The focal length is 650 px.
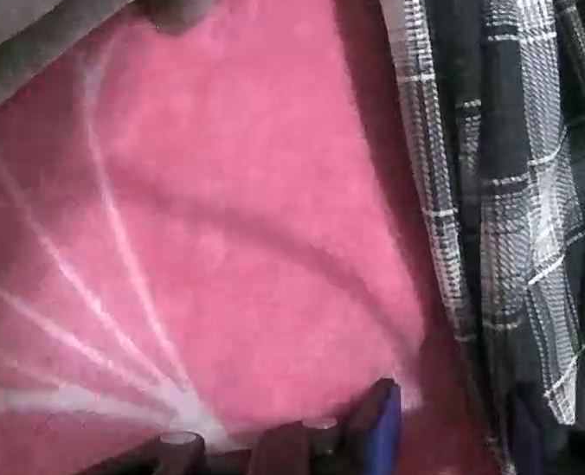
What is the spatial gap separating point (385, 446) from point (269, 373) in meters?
0.025

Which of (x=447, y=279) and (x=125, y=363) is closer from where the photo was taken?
(x=125, y=363)

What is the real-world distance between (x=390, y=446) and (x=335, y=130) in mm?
63

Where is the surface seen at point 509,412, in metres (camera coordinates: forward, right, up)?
(0.125, 0.044, -0.036)

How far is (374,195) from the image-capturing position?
0.133m

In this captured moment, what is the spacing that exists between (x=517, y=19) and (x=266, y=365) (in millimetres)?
90

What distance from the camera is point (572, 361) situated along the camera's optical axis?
14.2 centimetres

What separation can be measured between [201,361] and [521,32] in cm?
9.5

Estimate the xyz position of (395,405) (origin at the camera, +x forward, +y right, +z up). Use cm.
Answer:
(12.3, 1.9, -3.3)

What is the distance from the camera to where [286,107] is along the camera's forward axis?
12.5cm

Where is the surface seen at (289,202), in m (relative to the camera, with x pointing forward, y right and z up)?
(0.124, -0.001, 0.007)

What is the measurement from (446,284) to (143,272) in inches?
2.51

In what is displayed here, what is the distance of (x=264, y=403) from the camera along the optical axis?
11.6 centimetres

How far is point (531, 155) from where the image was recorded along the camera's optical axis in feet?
0.431

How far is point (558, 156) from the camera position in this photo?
143mm

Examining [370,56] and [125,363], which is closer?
[125,363]

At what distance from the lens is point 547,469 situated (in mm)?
89

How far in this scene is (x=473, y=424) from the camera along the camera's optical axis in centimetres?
13.9

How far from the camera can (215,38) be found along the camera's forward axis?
0.393 ft

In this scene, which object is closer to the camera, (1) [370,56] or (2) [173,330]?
(2) [173,330]
